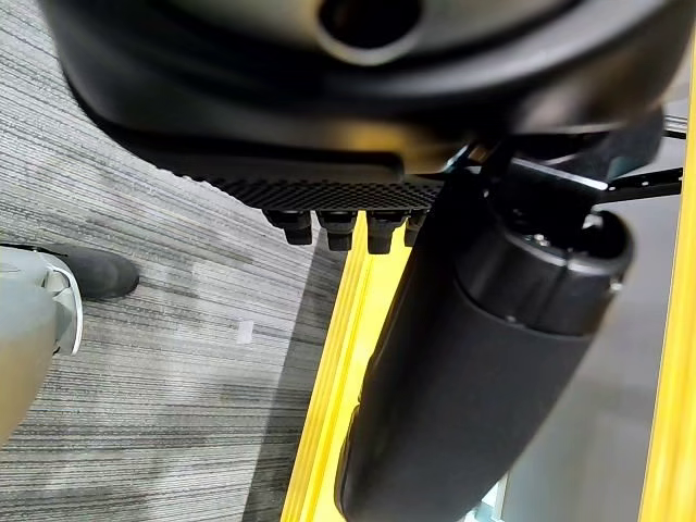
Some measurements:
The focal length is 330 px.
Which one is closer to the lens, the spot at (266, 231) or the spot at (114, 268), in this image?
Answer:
The spot at (114, 268) is in front.
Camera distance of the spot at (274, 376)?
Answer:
Roughly 61.9 cm from the viewpoint.
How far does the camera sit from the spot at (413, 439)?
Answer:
8.2 cm.
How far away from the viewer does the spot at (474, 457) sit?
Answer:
8.2 cm or so.
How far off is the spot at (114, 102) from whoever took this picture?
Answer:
4.8 cm from the camera.
